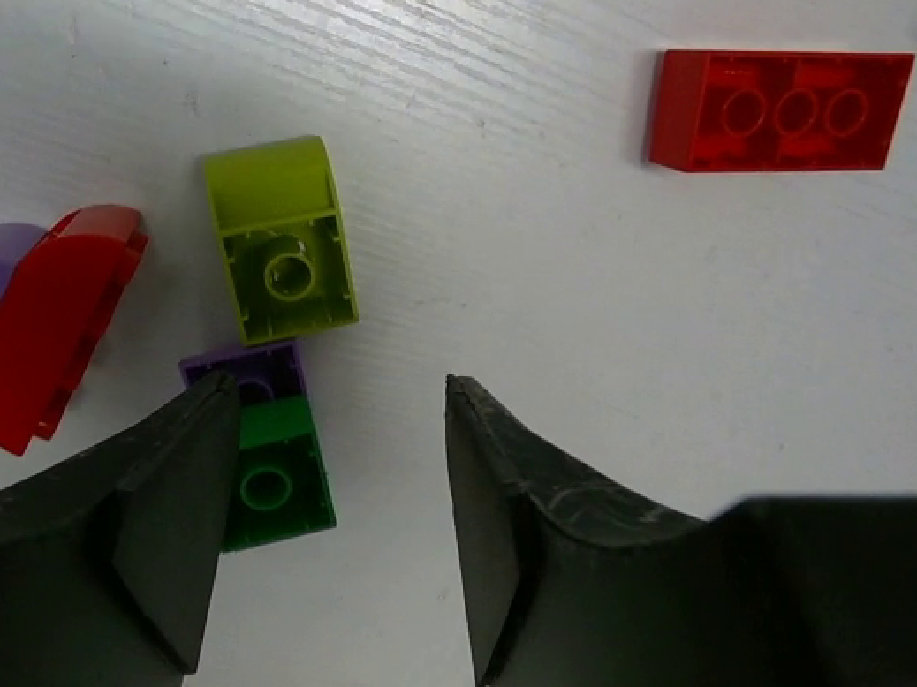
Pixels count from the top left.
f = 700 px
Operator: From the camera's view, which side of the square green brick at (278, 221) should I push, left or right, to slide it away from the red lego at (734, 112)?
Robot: right
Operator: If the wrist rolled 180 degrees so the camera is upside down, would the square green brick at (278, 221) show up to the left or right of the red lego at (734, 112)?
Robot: right
